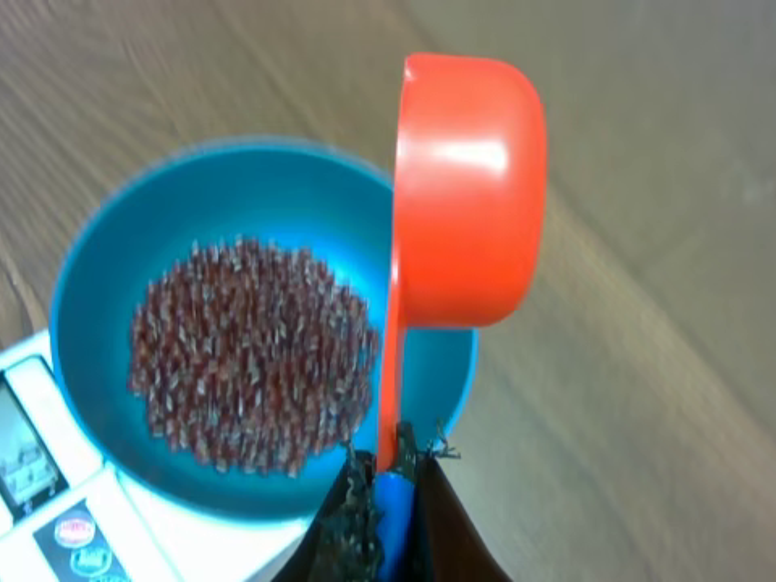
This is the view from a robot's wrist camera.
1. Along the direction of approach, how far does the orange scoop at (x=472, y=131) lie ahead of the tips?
0.030m ahead.
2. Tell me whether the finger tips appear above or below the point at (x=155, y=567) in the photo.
In the photo, the finger tips are above the point at (x=155, y=567).
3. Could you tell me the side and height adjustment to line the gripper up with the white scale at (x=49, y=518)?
0.157m left and 0.115m down in the gripper's own frame.
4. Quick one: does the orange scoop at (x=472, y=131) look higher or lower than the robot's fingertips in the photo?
In the photo, the orange scoop at (x=472, y=131) appears higher than the robot's fingertips.
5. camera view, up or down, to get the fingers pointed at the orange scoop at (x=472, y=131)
Camera frame says up.
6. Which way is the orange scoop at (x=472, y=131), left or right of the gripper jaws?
Right, I think.
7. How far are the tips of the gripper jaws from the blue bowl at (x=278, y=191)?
About 0.201m straight-line.
